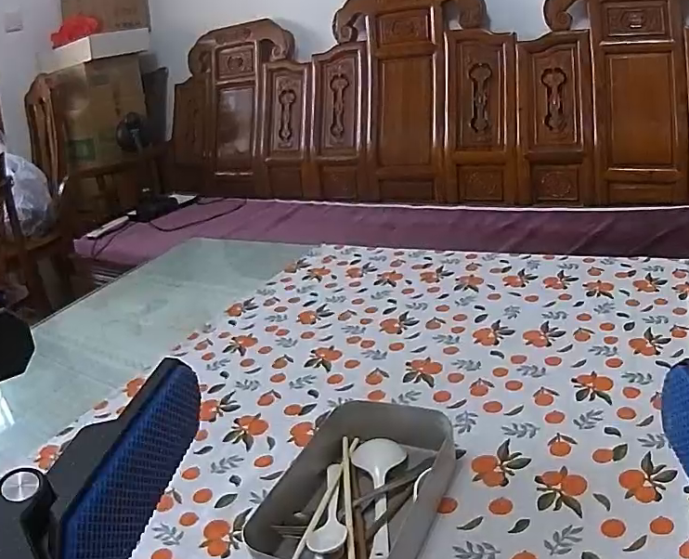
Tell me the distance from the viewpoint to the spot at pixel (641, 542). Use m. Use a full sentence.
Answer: By my estimate, the spot at pixel (641, 542) is 0.38 m from the camera.
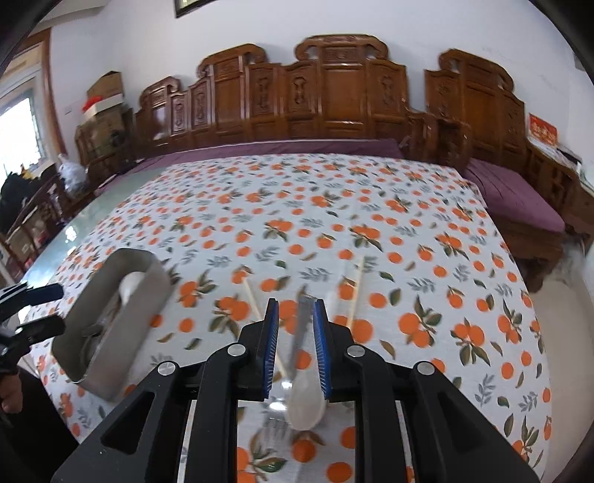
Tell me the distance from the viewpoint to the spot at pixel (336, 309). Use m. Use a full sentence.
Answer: By my estimate, the spot at pixel (336, 309) is 0.24 m from the camera.
